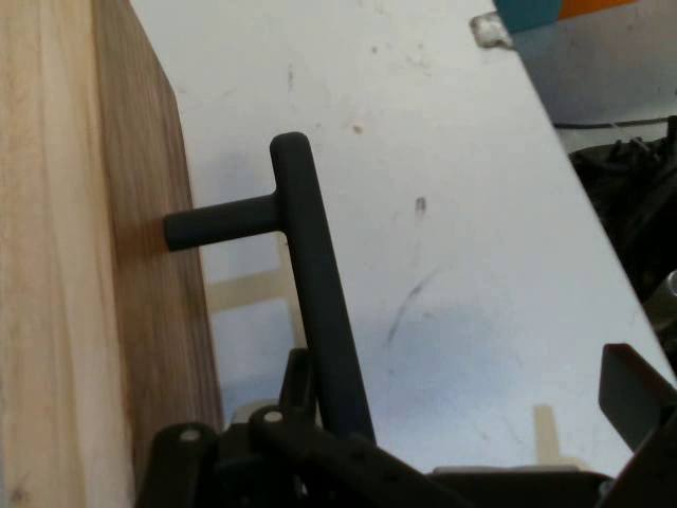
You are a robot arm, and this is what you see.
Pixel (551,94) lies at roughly 110.1 centimetres from the camera.
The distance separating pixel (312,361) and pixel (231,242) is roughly 12.3 centimetres.
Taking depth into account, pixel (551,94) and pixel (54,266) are 108.6 centimetres apart.
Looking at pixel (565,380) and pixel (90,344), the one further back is pixel (565,380).
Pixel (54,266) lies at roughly 13.9 centimetres from the camera.
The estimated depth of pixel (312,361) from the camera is 17.7 centimetres.
